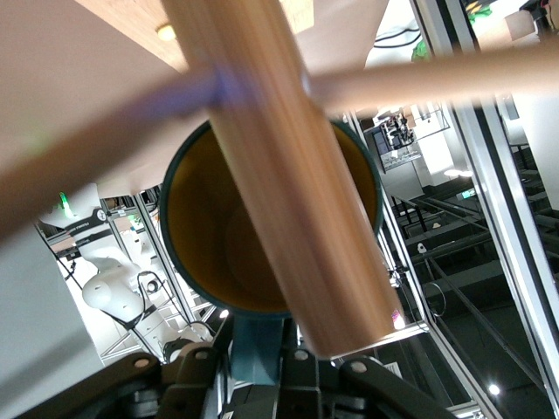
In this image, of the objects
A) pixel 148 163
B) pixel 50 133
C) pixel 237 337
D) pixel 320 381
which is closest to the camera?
pixel 320 381

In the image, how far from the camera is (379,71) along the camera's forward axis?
0.272 feet

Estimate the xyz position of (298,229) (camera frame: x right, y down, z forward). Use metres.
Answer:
(0.004, 0.004, 0.084)

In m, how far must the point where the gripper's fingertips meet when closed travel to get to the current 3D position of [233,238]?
0.052

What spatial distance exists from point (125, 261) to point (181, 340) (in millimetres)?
334

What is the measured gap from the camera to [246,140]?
8.4cm

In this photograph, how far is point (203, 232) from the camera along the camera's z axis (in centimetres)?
14.8

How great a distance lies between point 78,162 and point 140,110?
1.31 inches

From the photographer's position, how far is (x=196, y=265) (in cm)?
12.9

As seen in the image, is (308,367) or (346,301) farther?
(308,367)

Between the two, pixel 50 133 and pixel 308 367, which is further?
pixel 50 133

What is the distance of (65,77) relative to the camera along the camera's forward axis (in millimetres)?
460

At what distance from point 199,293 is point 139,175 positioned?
132.2 centimetres

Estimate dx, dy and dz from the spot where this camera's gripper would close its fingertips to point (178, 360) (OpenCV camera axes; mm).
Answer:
(-27, -8, -42)

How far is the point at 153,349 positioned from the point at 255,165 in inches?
47.53

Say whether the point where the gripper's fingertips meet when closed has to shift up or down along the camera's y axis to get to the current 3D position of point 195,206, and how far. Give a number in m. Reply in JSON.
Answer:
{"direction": "up", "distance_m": 0.065}

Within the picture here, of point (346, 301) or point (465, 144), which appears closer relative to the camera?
point (346, 301)

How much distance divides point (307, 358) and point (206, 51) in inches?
3.92

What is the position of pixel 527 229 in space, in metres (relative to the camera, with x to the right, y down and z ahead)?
(0.318, 0.021, 0.434)

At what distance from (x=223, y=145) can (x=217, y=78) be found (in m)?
0.017

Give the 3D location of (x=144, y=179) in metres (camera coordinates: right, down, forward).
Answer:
(-0.591, -0.146, 1.449)

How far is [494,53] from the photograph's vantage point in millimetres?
79

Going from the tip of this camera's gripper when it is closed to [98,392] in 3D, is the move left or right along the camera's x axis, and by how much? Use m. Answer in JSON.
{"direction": "left", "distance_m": 0.042}

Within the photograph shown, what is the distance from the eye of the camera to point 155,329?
43.72 inches

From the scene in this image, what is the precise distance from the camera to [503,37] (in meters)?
1.273

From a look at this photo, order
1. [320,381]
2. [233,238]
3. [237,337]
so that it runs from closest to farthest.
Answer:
[320,381]
[237,337]
[233,238]

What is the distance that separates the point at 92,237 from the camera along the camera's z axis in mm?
1079
